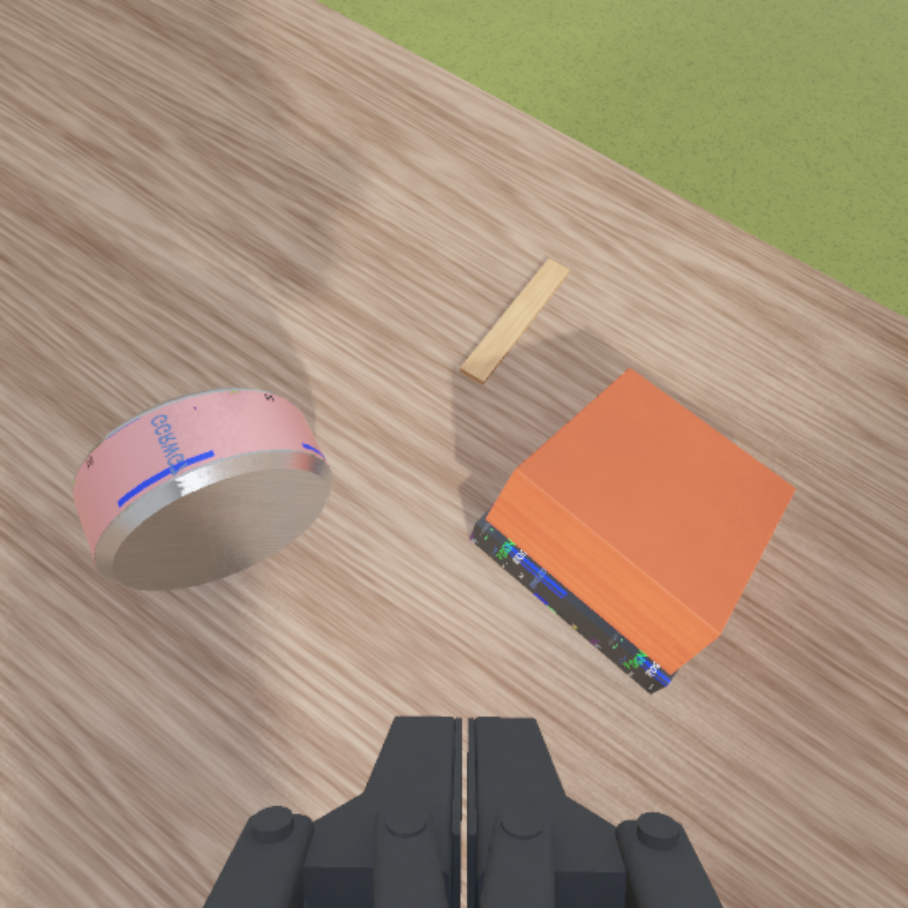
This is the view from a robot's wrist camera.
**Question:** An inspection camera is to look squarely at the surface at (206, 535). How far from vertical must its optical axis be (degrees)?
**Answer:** 90°

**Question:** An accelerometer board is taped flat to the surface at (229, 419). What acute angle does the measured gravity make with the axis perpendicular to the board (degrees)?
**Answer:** 19°

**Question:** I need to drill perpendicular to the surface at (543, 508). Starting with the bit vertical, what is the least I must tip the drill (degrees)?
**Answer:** 73°

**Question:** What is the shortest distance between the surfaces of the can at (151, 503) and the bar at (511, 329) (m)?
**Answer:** 0.098 meters

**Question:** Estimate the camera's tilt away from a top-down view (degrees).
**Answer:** 31°

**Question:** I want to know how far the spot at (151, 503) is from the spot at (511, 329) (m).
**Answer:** 0.211 meters

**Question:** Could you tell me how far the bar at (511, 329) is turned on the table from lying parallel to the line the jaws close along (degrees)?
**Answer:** 59°

